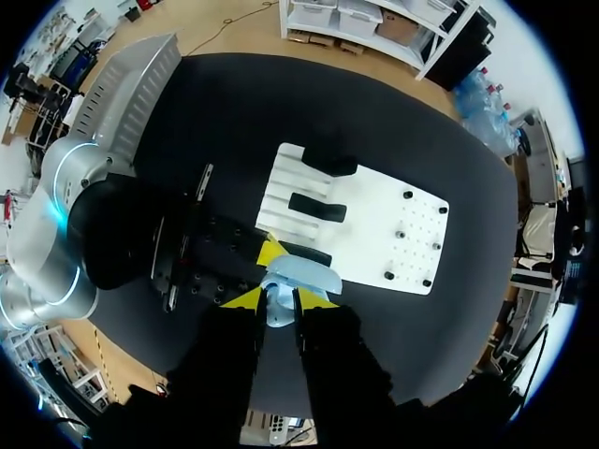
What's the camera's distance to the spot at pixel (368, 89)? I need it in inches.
11 in.
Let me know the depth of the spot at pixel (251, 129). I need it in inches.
10 in.
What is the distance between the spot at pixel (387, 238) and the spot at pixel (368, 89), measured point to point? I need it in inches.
10 in.
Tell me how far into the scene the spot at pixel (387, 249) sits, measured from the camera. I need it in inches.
10 in.
